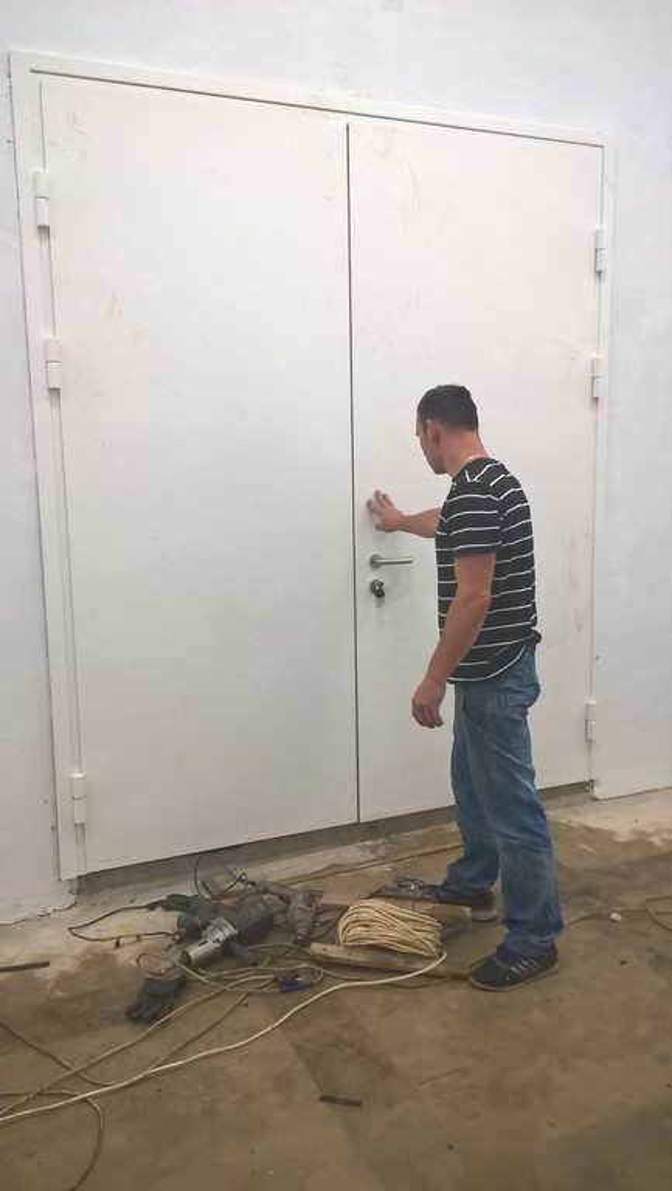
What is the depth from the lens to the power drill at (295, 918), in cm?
315.5
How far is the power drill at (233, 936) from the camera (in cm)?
300.0
